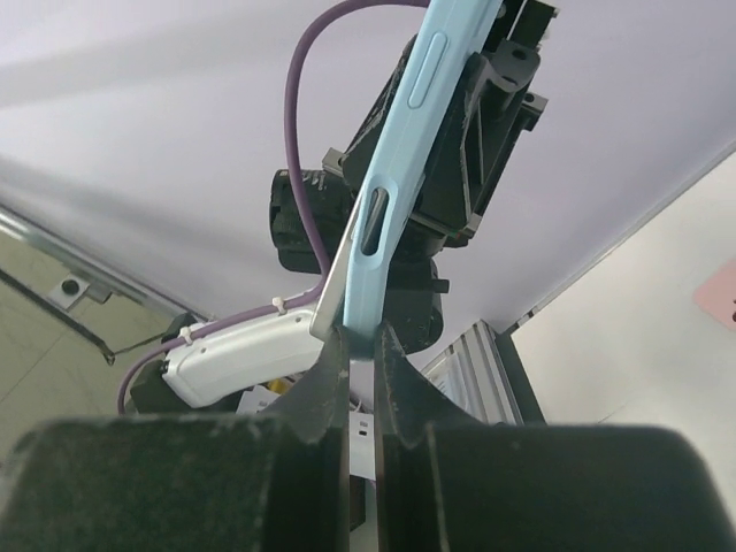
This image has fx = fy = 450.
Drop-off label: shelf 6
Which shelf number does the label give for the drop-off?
The label gives shelf 6.
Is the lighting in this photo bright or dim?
Fairly bright
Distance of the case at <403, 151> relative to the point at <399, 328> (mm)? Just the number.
215
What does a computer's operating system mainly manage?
Its hardware and running programs
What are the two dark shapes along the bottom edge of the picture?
They are the jaws of the gripper.
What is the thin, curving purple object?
It is a cable.
